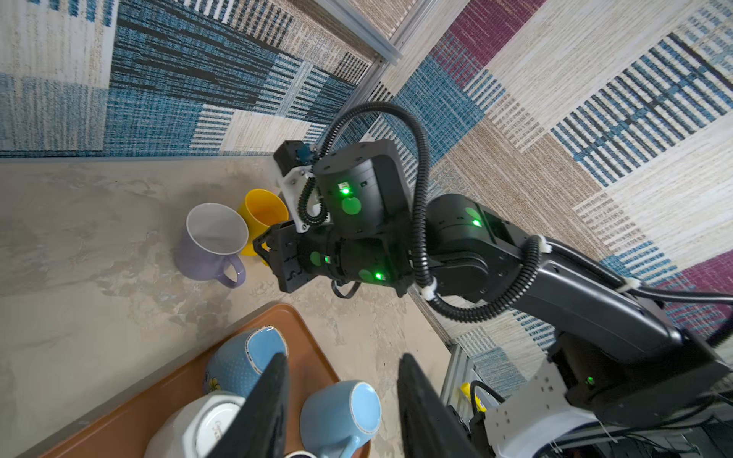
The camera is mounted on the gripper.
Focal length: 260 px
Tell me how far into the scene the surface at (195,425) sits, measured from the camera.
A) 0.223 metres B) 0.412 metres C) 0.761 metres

A

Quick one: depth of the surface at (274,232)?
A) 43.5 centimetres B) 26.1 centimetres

B

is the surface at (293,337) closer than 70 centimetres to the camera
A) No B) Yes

B

